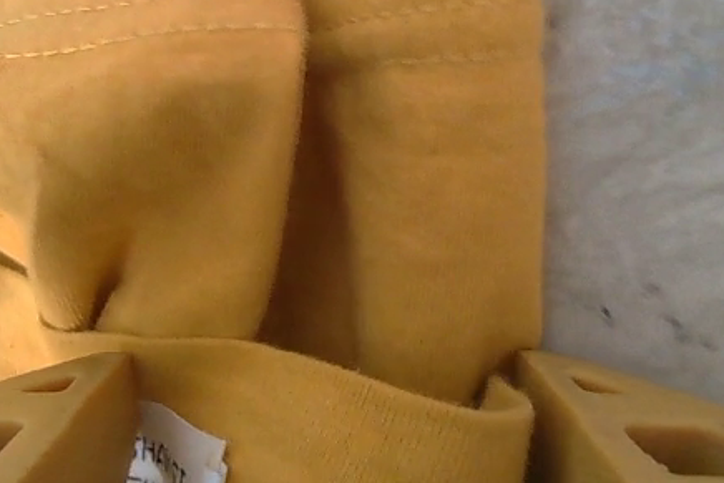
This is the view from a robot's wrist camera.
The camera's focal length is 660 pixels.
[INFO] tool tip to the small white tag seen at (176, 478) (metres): 0.02
